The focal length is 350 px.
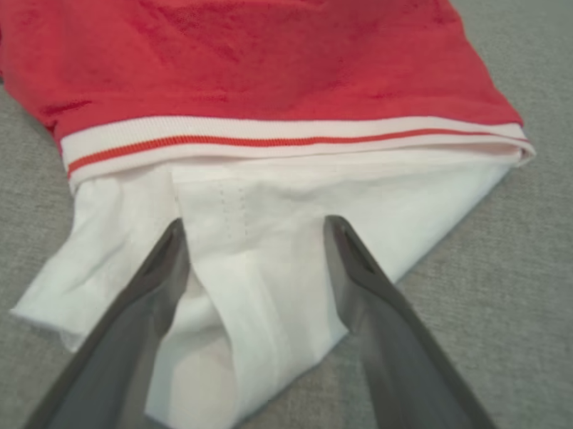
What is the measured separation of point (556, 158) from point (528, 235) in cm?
4.6

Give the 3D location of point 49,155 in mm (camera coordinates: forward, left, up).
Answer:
(121, 89, 22)

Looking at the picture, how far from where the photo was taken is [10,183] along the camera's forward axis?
0.11 metres

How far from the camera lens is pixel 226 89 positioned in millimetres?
123

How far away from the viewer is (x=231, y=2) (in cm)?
11.2

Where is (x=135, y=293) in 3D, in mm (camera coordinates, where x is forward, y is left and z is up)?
(76, 34, -18)

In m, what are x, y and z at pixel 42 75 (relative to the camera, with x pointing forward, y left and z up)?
(0.113, 0.087, 0.050)

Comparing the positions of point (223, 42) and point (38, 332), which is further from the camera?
point (223, 42)

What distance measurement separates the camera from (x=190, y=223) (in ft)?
0.32

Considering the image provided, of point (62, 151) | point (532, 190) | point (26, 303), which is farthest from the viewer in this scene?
point (532, 190)

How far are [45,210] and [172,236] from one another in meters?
0.05

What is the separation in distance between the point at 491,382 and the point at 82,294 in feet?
0.38

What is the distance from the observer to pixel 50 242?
0.10 metres

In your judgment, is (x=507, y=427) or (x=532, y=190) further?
(x=532, y=190)

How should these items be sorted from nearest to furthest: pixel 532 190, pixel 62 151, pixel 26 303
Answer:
pixel 26 303 → pixel 62 151 → pixel 532 190

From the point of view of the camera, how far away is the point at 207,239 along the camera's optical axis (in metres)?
0.10

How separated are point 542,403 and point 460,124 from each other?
0.09 metres

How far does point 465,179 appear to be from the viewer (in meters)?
0.13

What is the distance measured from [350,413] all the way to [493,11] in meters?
0.25

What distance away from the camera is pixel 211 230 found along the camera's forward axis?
9.9 cm

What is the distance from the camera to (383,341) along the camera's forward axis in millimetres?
75

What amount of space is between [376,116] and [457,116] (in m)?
0.03

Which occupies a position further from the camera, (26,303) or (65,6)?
(65,6)
